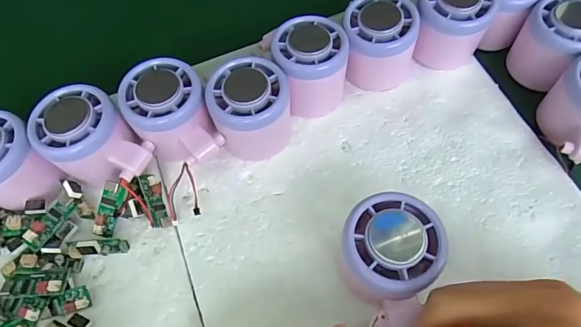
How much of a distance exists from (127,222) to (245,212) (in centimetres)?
8.4

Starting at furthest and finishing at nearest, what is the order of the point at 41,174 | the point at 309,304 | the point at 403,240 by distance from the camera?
the point at 41,174, the point at 309,304, the point at 403,240

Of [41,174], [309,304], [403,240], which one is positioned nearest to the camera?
[403,240]

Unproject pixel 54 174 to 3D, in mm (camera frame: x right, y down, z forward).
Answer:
(-169, 8, 289)

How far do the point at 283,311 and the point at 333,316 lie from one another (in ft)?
0.103

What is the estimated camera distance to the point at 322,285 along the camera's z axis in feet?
0.857

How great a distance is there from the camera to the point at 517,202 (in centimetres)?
28.0

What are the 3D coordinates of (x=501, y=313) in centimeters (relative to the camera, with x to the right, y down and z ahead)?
(9.3, 6.6, 17.8)

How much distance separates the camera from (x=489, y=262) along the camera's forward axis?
264 mm

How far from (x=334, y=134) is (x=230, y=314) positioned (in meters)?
0.149

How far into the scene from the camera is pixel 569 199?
10.97 inches

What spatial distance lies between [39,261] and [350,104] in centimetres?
24.8

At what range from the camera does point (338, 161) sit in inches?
11.85

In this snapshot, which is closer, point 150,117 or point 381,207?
point 381,207

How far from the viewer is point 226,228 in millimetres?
284

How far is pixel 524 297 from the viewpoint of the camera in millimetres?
183

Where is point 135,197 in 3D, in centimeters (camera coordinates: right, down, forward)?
(-10.6, 2.3, 27.6)

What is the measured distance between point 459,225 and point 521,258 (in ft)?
0.138

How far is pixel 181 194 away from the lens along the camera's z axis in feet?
0.980

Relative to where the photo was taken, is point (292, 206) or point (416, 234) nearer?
point (416, 234)

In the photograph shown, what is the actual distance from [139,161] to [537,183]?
0.910 ft

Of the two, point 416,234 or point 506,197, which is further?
point 506,197

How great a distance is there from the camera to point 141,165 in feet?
0.900
